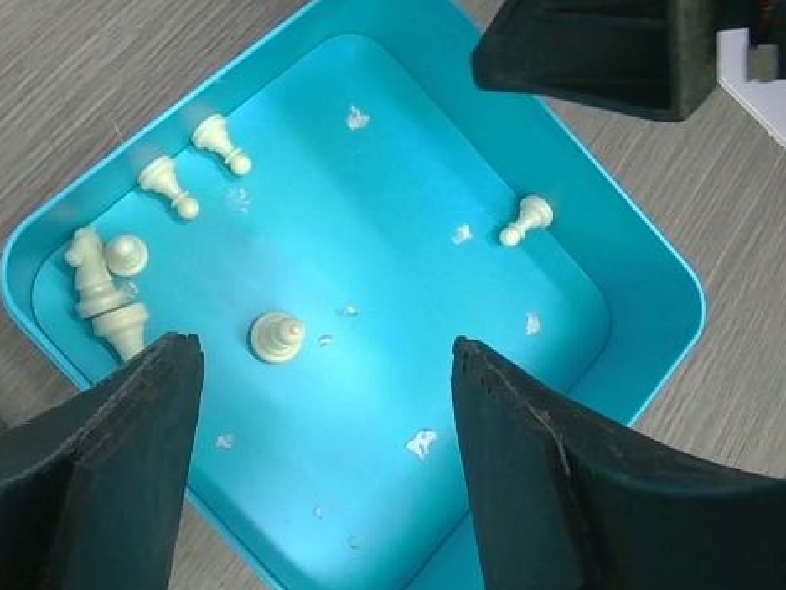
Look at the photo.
If the small pawn near <537, 215> is tapped gently on its left side as the camera sees it, so it shifts a bit, are the off-white pawn near <98, 292> and the small pawn near <537, 215> further apart or closer together afterwards? Return JSON.

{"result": "further apart"}

A speaker who always confuses left and right asks for 'the right one' of the off-white pawn near <98, 292> and the small pawn near <537, 215> in this picture. Which do they actually want, the small pawn near <537, 215> or the off-white pawn near <98, 292>? Return JSON.

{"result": "the off-white pawn"}

